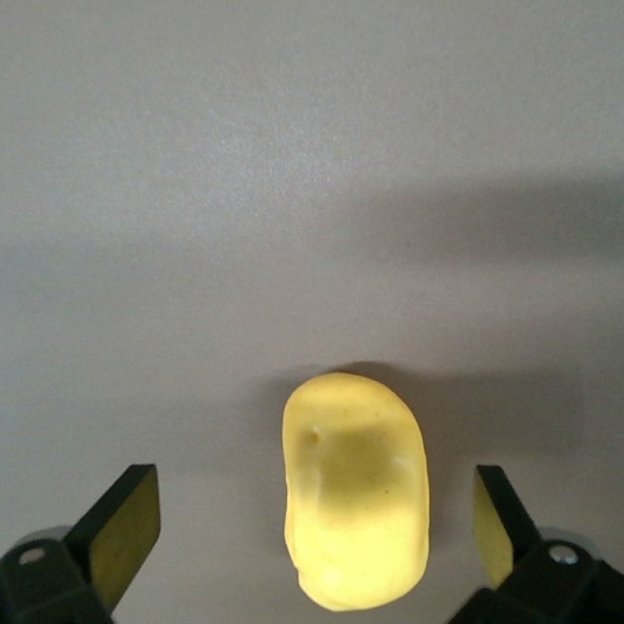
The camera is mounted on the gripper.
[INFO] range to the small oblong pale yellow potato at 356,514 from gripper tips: 2.7 centimeters
